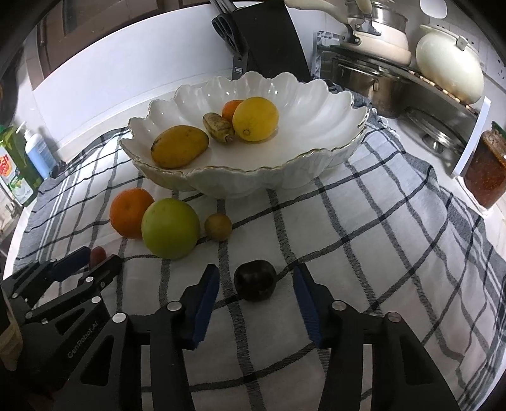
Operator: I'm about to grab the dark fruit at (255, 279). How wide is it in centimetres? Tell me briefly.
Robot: Around 2.8 centimetres across.
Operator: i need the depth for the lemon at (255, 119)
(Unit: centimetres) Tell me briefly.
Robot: Its depth is about 20.1 centimetres.
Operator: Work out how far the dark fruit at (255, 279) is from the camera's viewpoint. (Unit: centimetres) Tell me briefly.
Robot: Close to 12.1 centimetres.
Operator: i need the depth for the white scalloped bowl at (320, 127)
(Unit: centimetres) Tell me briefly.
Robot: Roughly 23.4 centimetres from the viewpoint.
